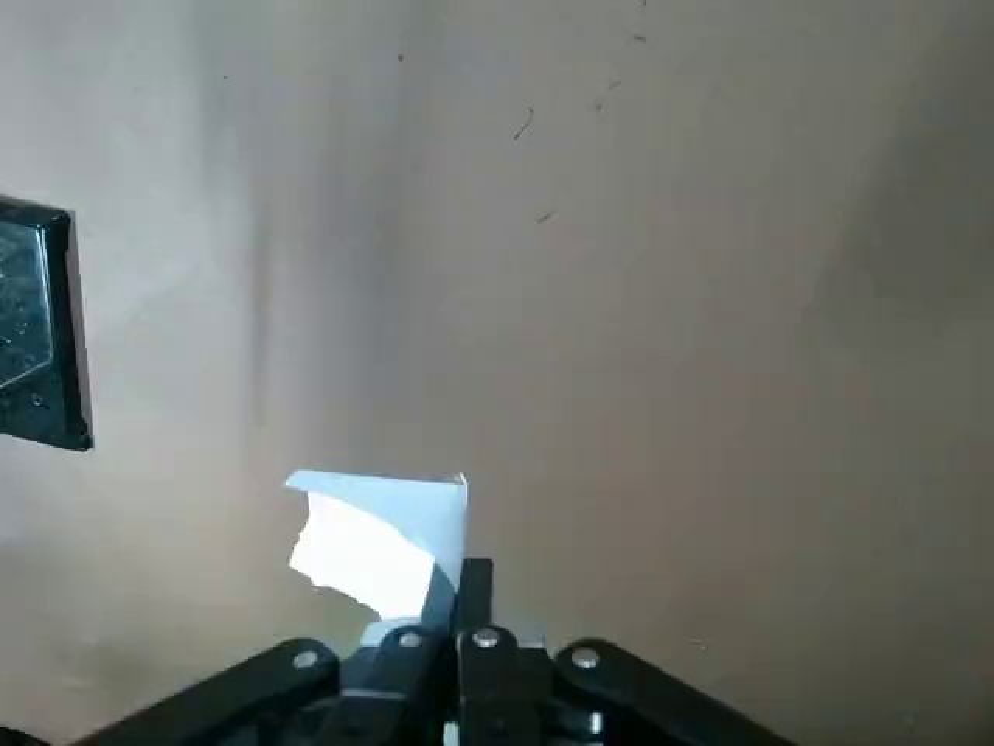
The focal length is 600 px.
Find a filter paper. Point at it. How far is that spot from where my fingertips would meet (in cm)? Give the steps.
Where the fingertips would meet: at (466, 586), depth ≈ 15.6 cm
Filter paper: at (376, 541), depth ≈ 16.0 cm
Forward = object depth - fingertip depth = 16.0 - 15.6 = 0.4 cm
Right of the fingertips ≈ -2.4 cm
Down from the fingertips ≈ -1.0 cm
Straight-line distance = sqrt(forward^2 + right^2 + down^2) = sqrt(0.4^2 + (-2.4)^2 + (-1.0)^2) = 2.6 cm
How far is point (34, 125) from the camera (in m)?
0.406
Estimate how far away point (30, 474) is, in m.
0.543
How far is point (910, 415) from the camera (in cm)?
43.2
